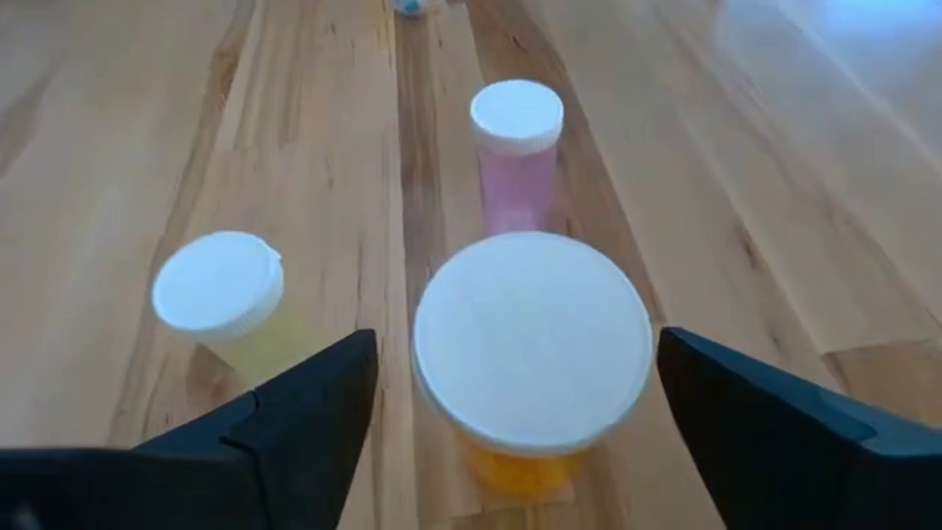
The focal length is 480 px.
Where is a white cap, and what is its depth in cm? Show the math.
Pixel: (532, 333)
Endpoints: (414, 343), (651, 343)
Apparent size = 651 − 414 = 237 px
Real size ≈ 4.3 cm
Distance from the camera = focal length × real size / apparent size = 480 × 4.3 / 237 = 8.7 cm
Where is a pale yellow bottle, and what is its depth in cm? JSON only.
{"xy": [217, 293], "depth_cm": 10.2}
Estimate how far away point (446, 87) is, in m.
0.241
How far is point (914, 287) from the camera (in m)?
0.165
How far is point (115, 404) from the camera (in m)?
0.152
